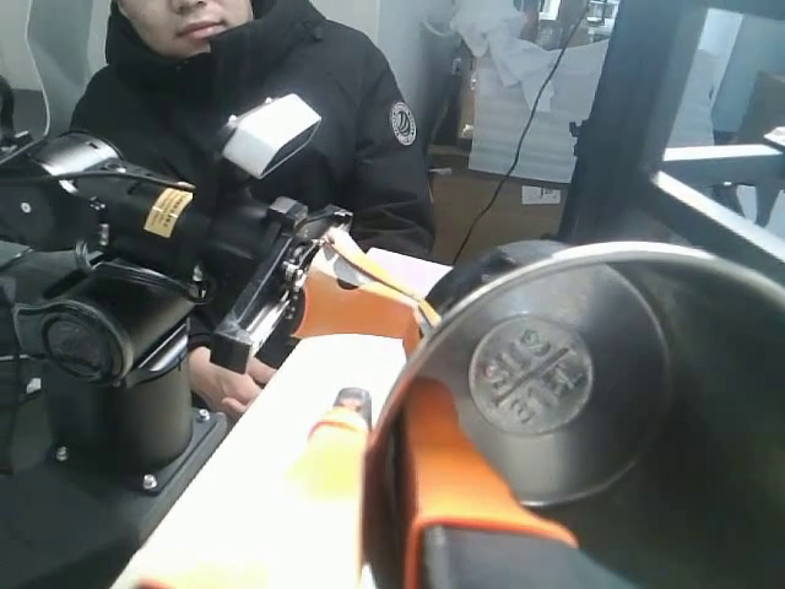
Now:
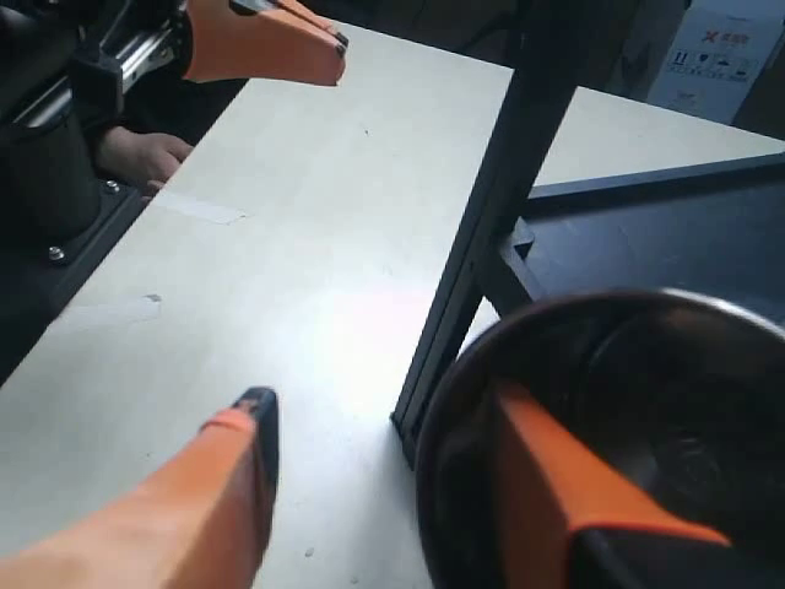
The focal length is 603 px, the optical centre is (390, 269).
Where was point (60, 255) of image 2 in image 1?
[153, 484]
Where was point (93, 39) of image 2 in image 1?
[233, 316]
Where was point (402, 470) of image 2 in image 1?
out of view
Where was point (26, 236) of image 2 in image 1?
[125, 465]
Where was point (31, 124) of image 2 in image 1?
[153, 368]
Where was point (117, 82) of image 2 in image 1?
[249, 351]
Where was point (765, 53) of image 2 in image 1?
out of view
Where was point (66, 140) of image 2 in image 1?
[176, 379]
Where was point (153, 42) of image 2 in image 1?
[276, 313]
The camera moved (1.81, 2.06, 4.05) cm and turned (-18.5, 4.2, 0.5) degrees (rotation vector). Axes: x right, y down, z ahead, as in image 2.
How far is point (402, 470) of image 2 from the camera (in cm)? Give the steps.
Match in image 1: out of view, so can't triangulate
Estimated depth ≈ 35.2 cm
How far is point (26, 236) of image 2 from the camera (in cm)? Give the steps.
Match in image 1: (125, 465)
Lens distortion: small
With the camera's turn undone = (125, 465) rotated by (18.5, -4.2, -0.5) degrees = (86, 269)
Shift in x = 86 - 26 = 60 px
Pixels from centre = 86 - 390 = -304 px
Depth = (focal length × move right - pixels from centre × move ahead) / shift = (603 × 1.81 - (-304) × 4.05) / 60 = (1091.43 - (-1231.2)) / 60 = 2322.63 / 60 = 38.7 cm
